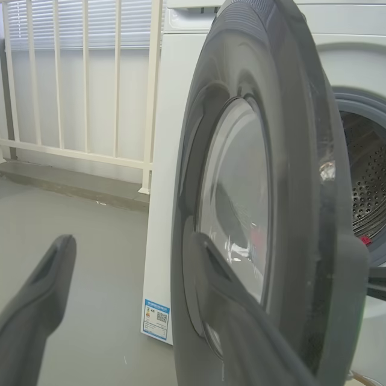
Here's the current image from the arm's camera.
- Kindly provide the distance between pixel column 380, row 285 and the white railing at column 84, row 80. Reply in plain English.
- 5.4 ft
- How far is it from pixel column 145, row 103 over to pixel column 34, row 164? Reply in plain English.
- Estimated: 3.2 ft.
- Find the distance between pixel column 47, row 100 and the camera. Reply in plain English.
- Depth: 5.4 ft.
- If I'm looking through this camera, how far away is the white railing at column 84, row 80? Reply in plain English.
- 5.0 ft.
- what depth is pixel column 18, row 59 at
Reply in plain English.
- Depth: 5.2 ft.
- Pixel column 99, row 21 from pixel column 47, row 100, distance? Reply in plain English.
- Estimated: 1.7 ft.
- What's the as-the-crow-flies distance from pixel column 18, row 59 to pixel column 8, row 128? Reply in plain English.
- Roughly 1.5 ft.
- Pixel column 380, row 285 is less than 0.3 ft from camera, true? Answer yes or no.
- No
